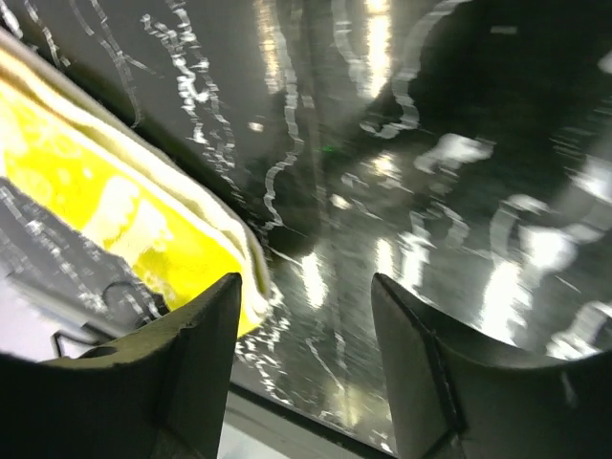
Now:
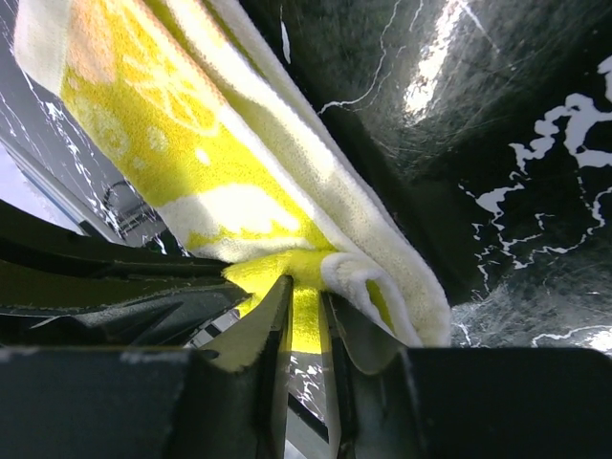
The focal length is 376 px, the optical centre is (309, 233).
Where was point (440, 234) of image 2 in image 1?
[206, 167]
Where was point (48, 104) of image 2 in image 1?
[32, 222]
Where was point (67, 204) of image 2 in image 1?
[71, 315]
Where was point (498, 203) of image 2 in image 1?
[205, 133]
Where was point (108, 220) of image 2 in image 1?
[99, 306]
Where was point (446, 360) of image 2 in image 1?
on the gripper
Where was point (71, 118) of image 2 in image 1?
[47, 223]
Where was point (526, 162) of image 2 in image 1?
[195, 108]
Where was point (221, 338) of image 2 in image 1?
on the gripper
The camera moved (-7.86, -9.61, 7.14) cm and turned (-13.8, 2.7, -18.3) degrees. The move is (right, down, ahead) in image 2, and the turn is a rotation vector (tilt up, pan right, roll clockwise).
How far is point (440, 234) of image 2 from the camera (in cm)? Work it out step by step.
In image 1: (206, 167)
Lens distortion: small
With the camera's turn undone = (206, 167) rotated by (13.8, -2.7, 18.3) degrees = (221, 31)
Shift in x = 221 - 440 = -219 px
Pixels from centre = 221 - 309 = -88 px
Depth = (focal length × move right - pixels from centre × move ahead) / shift = (376 × (-7.86) - (-88) × 7.14) / (-219) = (-2955.36 - (-628.32)) / (-219) = -2327.04 / (-219) = 10.6 cm
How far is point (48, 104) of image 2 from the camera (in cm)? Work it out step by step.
In image 1: (32, 222)
Lens distortion: small
With the camera's turn undone = (32, 222) rotated by (13.8, -2.7, 18.3) degrees = (18, 27)
Shift in y = 27 - 104 = -77 px
Pixels from centre = 27 - 233 = -206 px
Depth = (focal length × move down - pixels from centre × move ahead) / shift = (376 × (-9.61) - (-206) × 7.14) / (-77) = (-3613.36 - (-1470.84)) / (-77) = -2142.52 / (-77) = 27.8 cm
